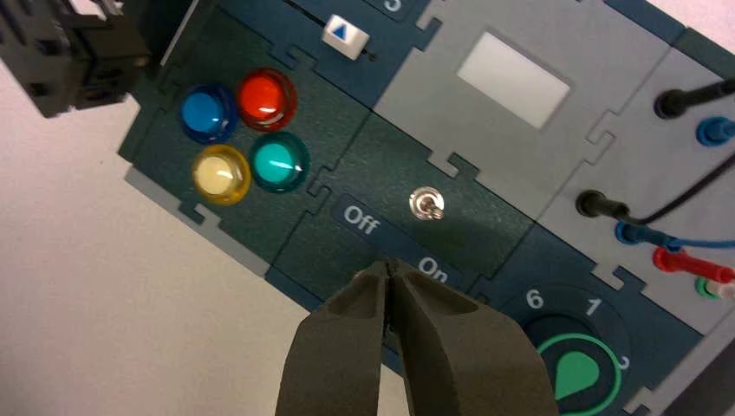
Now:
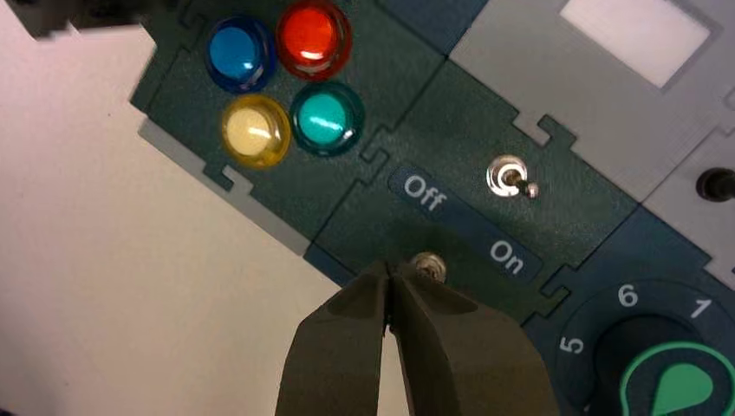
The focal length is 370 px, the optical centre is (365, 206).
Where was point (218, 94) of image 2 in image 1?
[190, 145]
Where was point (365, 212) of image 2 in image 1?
[314, 238]
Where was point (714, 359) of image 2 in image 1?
[598, 347]
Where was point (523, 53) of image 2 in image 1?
[430, 105]
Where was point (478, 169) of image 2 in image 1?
[402, 198]
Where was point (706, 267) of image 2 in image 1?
[593, 271]
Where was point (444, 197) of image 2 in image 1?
[377, 222]
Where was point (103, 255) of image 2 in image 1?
[92, 290]
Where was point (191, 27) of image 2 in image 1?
[168, 92]
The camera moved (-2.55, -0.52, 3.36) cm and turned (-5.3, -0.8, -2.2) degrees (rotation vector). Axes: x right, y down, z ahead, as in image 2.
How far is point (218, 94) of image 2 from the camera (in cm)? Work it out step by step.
Same point in image 1: (190, 145)
Lens distortion: small
With the camera's turn undone = (190, 145) rotated by (5.3, 0.8, 2.2) degrees = (196, 103)
Disparity in x = 196 - 218 = -22 px
Pixels from centre = 196 - 365 = -169 px
Depth = (focal length * move right - pixels from centre * move ahead) / disparity = (370 * (-2.55) - (-169) * 3.36) / (-22) = (-943.5 - (-567.84)) / (-22) = -375.66 / (-22) = 17.1 cm
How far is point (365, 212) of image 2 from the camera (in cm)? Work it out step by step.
Same point in image 1: (314, 238)
Lens distortion: small
With the camera's turn undone = (314, 238) rotated by (5.3, 0.8, 2.2) degrees = (319, 202)
Disparity in x = 319 - 365 = -46 px
Pixels from centre = 319 - 365 = -46 px
Depth = (focal length * move right - pixels from centre * move ahead) / disparity = (370 * (-2.55) - (-46) * 3.36) / (-46) = (-943.5 - (-154.56)) / (-46) = -788.94 / (-46) = 17.2 cm
